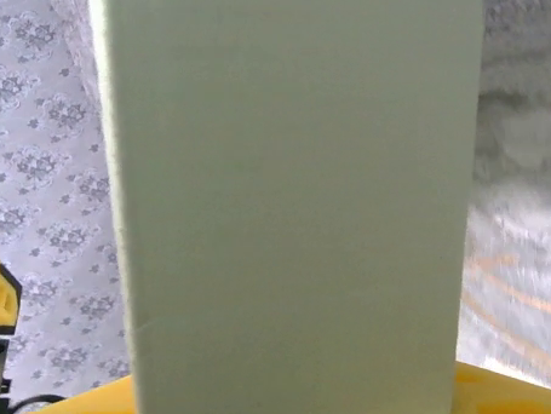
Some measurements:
[INFO] direct distance the spot at pixel (526, 368)–the box near (291, 200): 4.8 inches
[INFO] direct distance the spot at pixel (325, 208)–the spot at pixel (21, 55): 29.4 inches
[INFO] direct distance the spot at pixel (47, 276)–the spot at pixel (70, 383): 6.7 inches
[INFO] direct distance the spot at pixel (399, 341)–the spot at pixel (41, 326): 30.0 inches
[INFO] the spot at pixel (41, 326) depth: 28.1 inches
